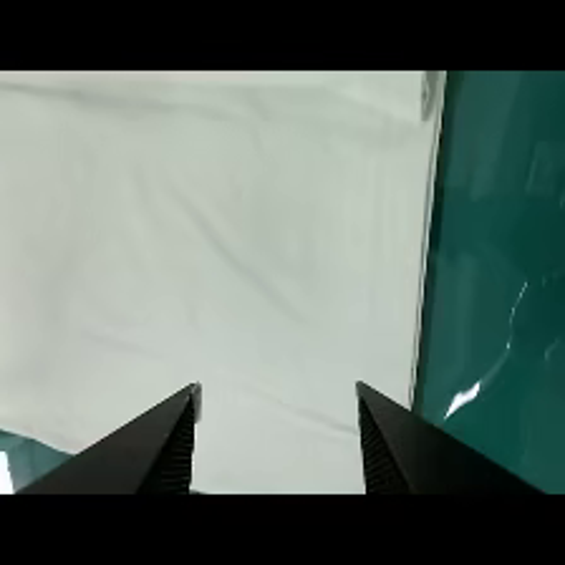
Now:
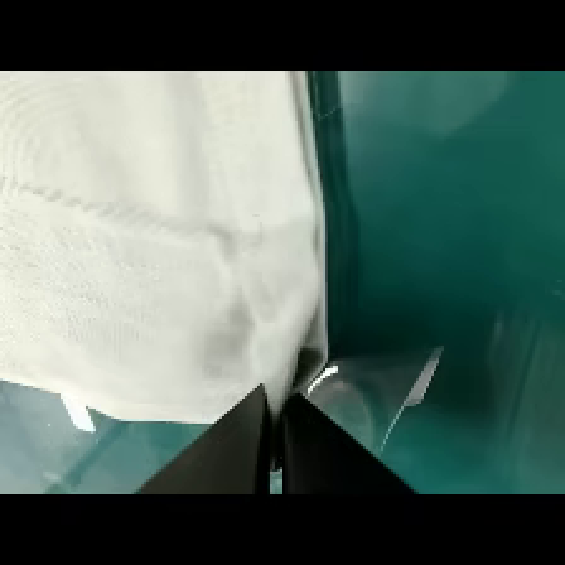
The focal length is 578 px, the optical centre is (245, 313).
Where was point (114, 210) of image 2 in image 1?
[311, 413]
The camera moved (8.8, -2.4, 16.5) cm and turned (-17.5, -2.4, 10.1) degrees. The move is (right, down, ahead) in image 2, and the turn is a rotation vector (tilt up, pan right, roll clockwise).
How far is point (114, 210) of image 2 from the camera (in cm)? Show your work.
Same point in image 1: (311, 413)
Lens distortion: small
With the camera's turn undone = (311, 413) rotated by (17.5, 2.4, -10.1) degrees = (336, 221)
Shift in x = 336 - 114 = 222 px
Pixels from centre = 336 - 245 = 91 px
Depth = (focal length * move right - pixels from centre * move ahead) / shift = (578 * 8.8 - 91 * 16.5) / 222 = (5086.4 - 1501.5) / 222 = 3584.9 / 222 = 16.1 cm
